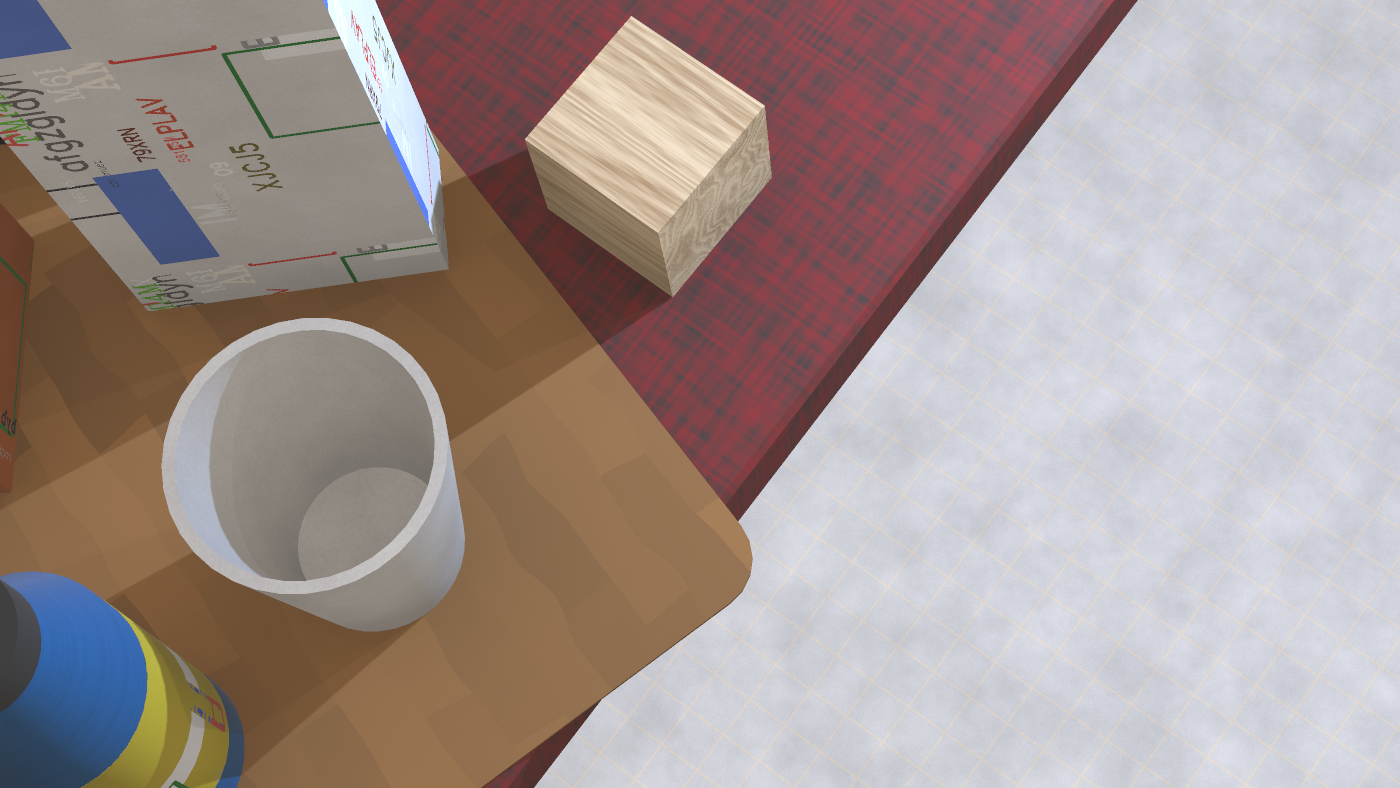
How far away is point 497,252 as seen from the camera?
1.964 ft

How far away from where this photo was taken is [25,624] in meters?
0.437

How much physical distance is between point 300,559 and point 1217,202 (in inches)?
43.02

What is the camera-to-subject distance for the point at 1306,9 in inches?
62.50

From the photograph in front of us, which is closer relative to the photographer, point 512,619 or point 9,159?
point 512,619

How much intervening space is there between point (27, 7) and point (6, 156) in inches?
7.13

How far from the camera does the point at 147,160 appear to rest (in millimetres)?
517

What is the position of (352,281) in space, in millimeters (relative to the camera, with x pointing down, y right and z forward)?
(-30, -94, 597)

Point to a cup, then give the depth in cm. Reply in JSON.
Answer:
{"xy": [319, 473], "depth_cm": 56.9}

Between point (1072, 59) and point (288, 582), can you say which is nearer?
point (288, 582)

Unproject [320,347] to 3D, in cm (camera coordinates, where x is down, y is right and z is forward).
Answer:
(-1.1, -8.9, 51.7)

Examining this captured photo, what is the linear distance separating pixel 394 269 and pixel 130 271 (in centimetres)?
6.8

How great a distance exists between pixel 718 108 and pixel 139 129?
0.475 ft

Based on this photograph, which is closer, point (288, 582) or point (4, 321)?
point (288, 582)

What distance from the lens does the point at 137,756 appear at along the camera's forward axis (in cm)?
48.7

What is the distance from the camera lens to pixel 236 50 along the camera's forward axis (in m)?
0.474

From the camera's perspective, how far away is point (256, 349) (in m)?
0.511

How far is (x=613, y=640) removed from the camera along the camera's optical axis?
22.09 inches
